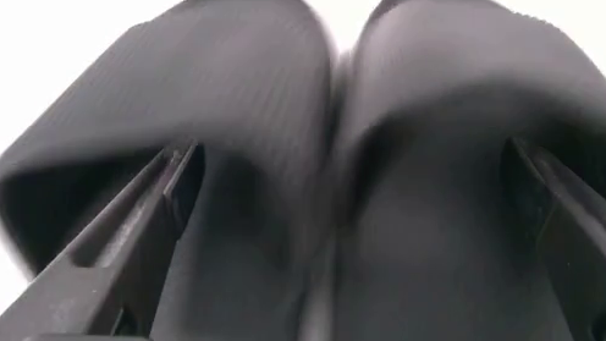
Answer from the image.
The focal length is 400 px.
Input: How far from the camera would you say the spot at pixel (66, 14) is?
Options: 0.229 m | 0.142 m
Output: 0.229 m
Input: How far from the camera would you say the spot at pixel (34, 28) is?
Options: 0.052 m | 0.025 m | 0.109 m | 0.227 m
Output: 0.227 m
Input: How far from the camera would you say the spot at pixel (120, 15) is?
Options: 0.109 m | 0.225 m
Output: 0.225 m
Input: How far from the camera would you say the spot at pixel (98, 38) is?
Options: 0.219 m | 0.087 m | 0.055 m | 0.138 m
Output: 0.219 m
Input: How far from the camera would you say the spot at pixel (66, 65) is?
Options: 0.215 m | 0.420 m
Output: 0.215 m
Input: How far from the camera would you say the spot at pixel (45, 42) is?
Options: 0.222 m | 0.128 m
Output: 0.222 m
